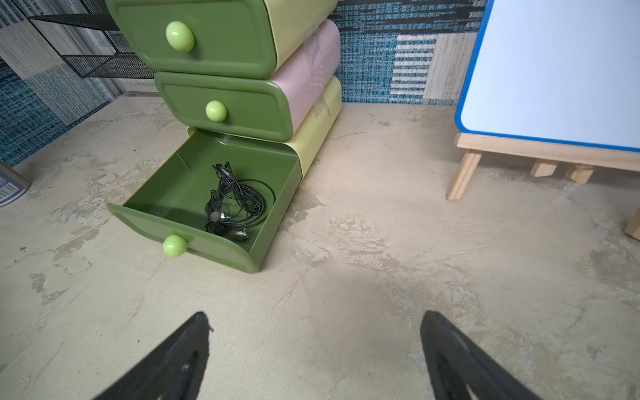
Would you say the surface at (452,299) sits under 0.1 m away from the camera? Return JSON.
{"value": false}
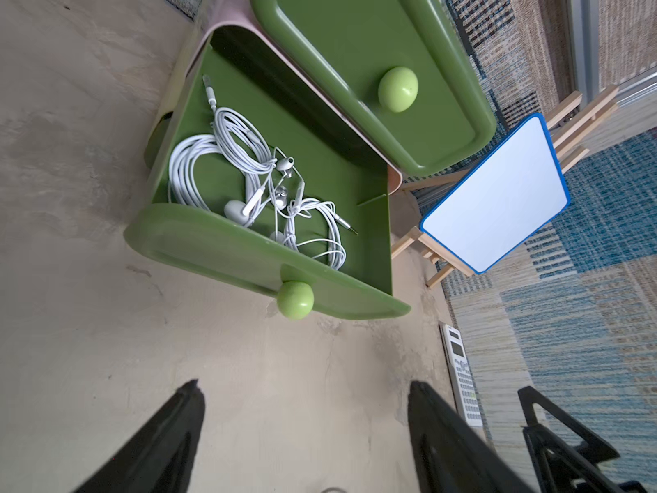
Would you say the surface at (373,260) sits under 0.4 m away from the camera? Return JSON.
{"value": true}
